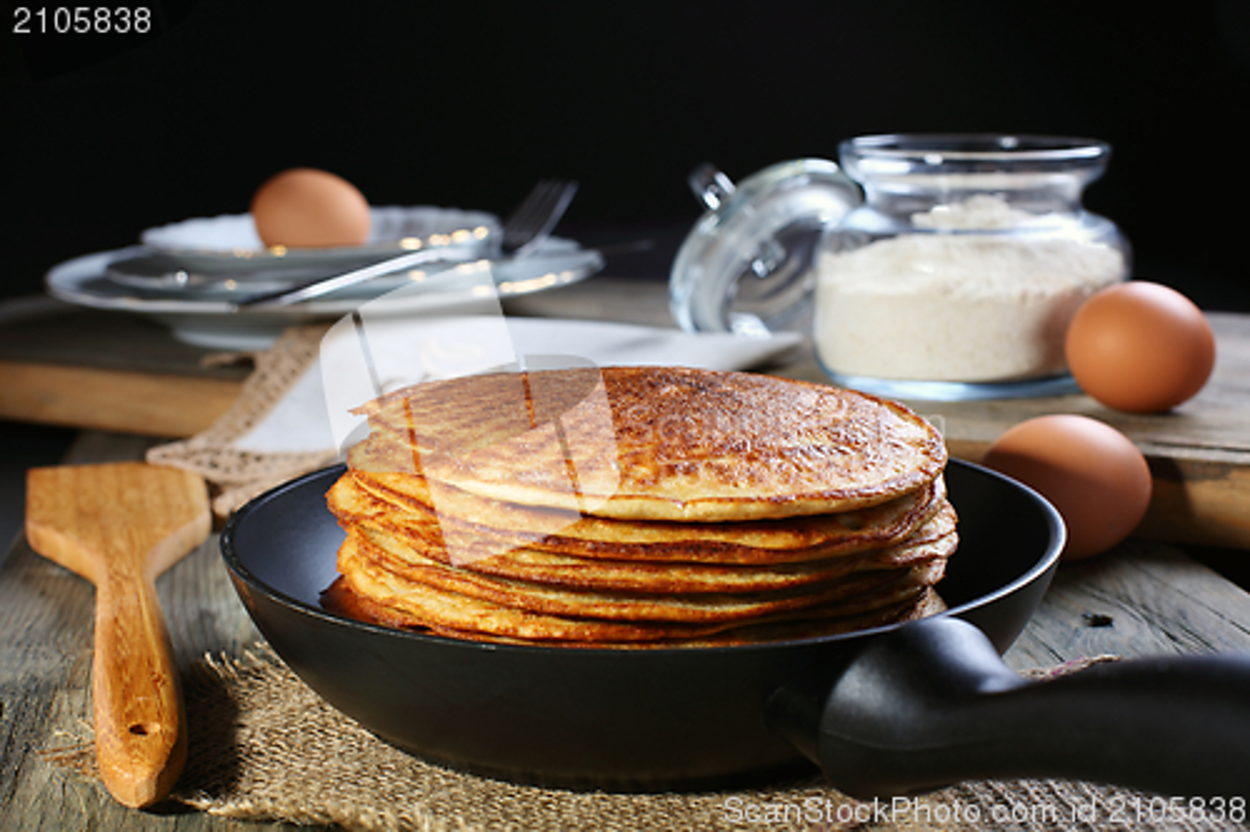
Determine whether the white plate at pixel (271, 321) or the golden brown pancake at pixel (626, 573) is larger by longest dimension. white plate
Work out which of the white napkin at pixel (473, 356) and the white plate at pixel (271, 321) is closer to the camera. white napkin
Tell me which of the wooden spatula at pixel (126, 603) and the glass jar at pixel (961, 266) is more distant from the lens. glass jar
